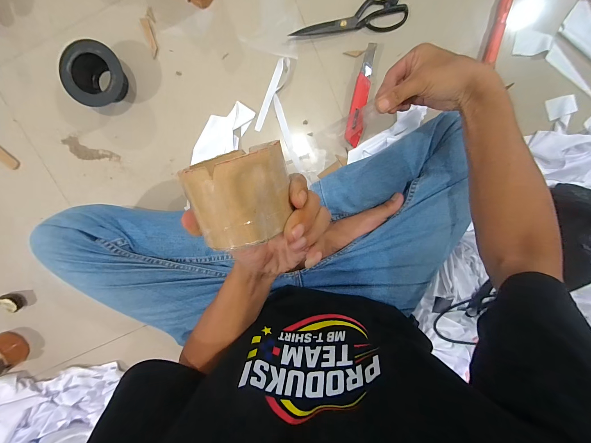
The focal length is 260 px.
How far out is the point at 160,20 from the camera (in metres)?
0.495

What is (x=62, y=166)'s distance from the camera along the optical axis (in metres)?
0.537

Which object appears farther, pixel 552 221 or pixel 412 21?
pixel 412 21

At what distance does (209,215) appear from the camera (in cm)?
19.4

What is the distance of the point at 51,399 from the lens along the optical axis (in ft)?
2.024

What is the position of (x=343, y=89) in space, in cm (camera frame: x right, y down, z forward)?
(9.7, -26.6, 52.1)

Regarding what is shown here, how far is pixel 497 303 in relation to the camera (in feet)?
0.956

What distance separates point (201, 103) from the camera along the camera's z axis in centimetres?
51.9

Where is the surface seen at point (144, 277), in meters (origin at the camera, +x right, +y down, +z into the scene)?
(-0.244, 0.090, 0.417)

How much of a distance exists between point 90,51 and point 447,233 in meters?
0.690

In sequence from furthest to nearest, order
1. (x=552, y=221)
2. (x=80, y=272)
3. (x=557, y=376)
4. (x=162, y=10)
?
(x=162, y=10), (x=80, y=272), (x=552, y=221), (x=557, y=376)

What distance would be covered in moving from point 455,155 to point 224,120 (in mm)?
425

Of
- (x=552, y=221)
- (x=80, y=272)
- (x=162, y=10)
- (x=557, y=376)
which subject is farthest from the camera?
(x=162, y=10)

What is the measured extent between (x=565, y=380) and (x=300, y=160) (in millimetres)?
473

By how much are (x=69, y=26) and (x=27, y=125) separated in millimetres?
213

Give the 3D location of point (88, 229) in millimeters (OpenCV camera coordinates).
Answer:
(-323, 13, 404)

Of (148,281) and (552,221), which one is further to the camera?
(148,281)

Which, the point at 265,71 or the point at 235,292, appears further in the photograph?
the point at 265,71

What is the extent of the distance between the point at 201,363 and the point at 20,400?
63.3 cm

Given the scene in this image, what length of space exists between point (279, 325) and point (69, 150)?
1.830 feet

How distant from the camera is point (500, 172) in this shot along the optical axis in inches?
12.33

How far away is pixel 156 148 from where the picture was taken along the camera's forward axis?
52.0cm

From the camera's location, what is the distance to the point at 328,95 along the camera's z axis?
52.2 centimetres
